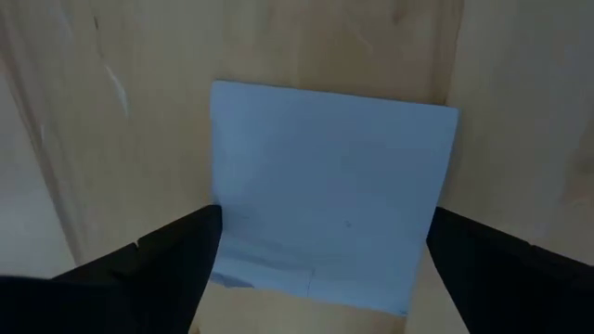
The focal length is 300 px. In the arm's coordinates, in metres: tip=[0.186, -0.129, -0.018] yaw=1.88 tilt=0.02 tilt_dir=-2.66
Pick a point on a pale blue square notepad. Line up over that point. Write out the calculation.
Pale blue square notepad: at (330, 159)
Going straight down, the gripper lands at: (326, 222)
Gap right in the picture ≈ -0.001 m
Gap up in the picture ≈ 0.028 m
Picture right, in the arm's axes = (cos(yaw), sin(yaw)) = (cos(1.88), sin(1.88)) = (-0.304, 0.953)
Picture up, in the arm's axes = (-sin(yaw), cos(yaw)) = (-0.953, -0.304)
Move = gap right * picture right + gap up * picture up = -0.001 * (-0.304, 0.953) + 0.028 * (-0.953, -0.304) = (-0.026, -0.009) m
New position = tip + move = (0.186, -0.129) + (-0.026, -0.009) = (0.160, -0.138) m
Distance to move = sqrt((-0.026)^2 + (-0.009)^2) = 0.028 m
Already lined up (within 0.02 m)? 0.028 >= 0.02, so no
